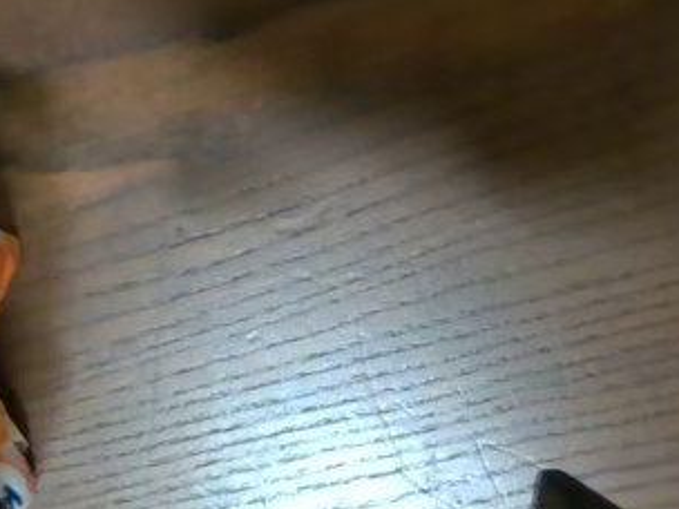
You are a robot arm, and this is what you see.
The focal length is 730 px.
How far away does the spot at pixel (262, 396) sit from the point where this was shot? 15.5 cm
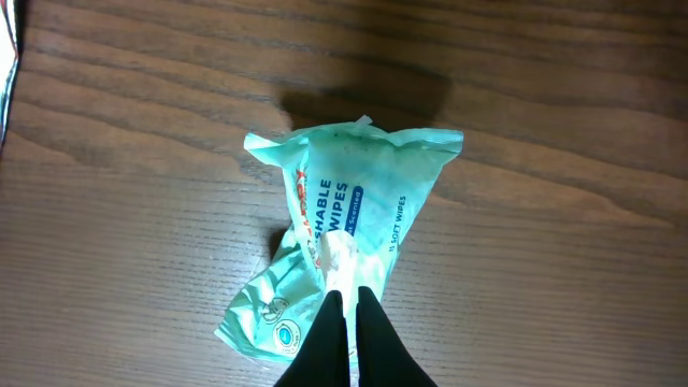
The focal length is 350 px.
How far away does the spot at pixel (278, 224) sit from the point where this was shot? 17.2 cm
